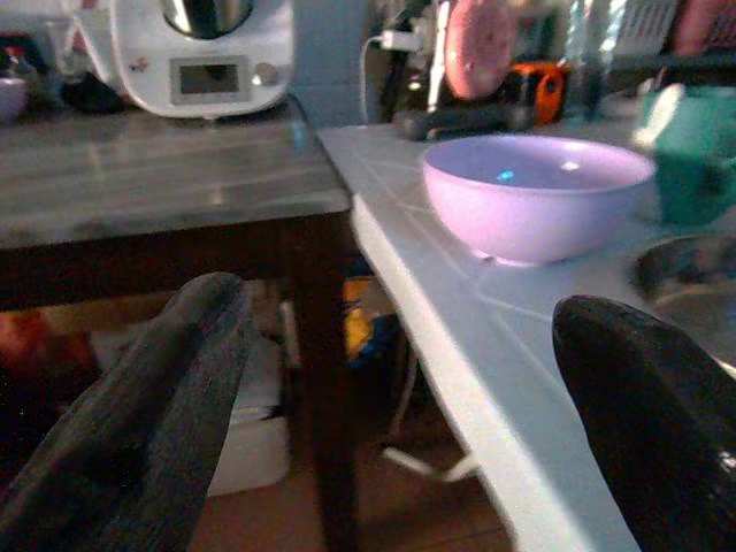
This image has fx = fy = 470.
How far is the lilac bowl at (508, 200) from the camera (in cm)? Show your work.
Physical size: about 11.7 cm
Endpoints: (430, 200), (636, 200)
Size in the image = 636 - 430 = 206 px
Distance from the camera = focal length * physical size / size in the image = 470 * 11.7 / 206 = 26.7 cm
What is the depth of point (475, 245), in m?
0.300
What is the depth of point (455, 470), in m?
0.796
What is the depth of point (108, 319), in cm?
94.1
